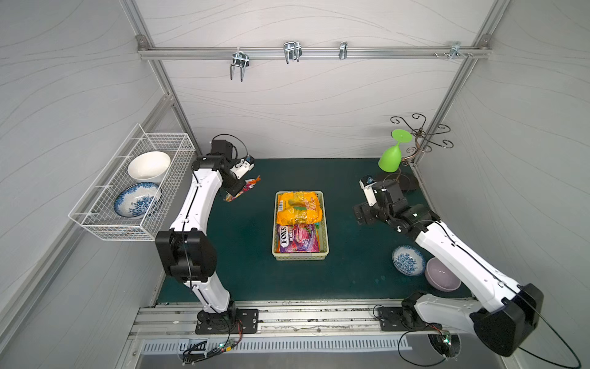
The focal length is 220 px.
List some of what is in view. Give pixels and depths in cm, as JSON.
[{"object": "yellow candy bag", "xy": [304, 208], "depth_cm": 91.5}, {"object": "pale green plastic basket", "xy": [320, 255], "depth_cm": 85.4}, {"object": "pink purple candy bag", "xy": [291, 238], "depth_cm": 86.8}, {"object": "green plastic wine glass", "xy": [389, 161], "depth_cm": 93.6}, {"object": "aluminium base rail", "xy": [312, 319], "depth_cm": 76.8}, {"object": "bronze wire glass stand", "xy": [425, 142], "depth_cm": 116.8}]
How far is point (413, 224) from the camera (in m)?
0.518
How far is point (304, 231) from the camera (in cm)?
88.7
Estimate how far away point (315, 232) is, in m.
0.922
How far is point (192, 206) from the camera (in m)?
0.503
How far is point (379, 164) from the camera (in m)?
0.985
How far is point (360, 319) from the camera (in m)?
0.771
